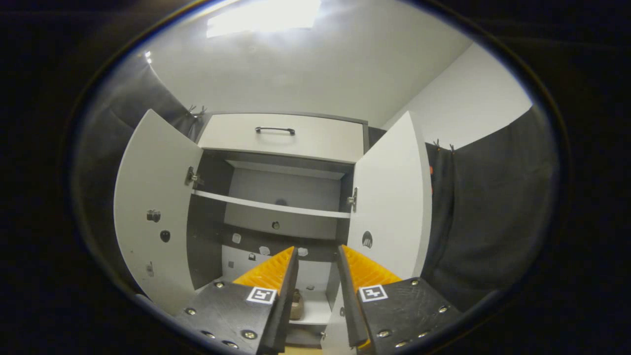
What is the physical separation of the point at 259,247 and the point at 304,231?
0.671ft

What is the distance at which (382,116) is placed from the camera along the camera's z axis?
195.5cm

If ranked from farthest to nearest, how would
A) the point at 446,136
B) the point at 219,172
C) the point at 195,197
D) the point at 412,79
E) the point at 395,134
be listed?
the point at 412,79, the point at 446,136, the point at 219,172, the point at 195,197, the point at 395,134

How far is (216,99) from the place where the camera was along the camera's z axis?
1.573 metres

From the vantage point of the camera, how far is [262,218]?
0.607m

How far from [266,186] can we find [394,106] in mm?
2031

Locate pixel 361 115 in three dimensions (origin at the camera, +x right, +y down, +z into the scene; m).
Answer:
(0.626, -1.042, 2.012)

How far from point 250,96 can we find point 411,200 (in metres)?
2.182

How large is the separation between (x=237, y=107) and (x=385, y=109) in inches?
80.26

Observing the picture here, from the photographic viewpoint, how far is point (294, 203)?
0.611 meters

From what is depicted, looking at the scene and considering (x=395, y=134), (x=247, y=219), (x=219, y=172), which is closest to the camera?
(x=395, y=134)

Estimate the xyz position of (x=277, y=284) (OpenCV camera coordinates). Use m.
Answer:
(-0.025, 0.076, 0.080)

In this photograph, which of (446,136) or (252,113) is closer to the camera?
(252,113)

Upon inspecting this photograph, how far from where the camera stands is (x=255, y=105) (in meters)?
1.841

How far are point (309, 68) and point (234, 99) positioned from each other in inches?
42.80

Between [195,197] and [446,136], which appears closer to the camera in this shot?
[195,197]

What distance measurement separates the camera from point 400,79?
4.274 ft

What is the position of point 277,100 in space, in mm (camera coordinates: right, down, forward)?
(-513, -1180, 1787)

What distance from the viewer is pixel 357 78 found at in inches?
54.48

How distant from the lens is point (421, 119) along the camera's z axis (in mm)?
1373

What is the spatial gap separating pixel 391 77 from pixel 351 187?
5.835 feet

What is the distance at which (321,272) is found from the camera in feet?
1.814

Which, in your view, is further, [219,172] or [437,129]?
[437,129]
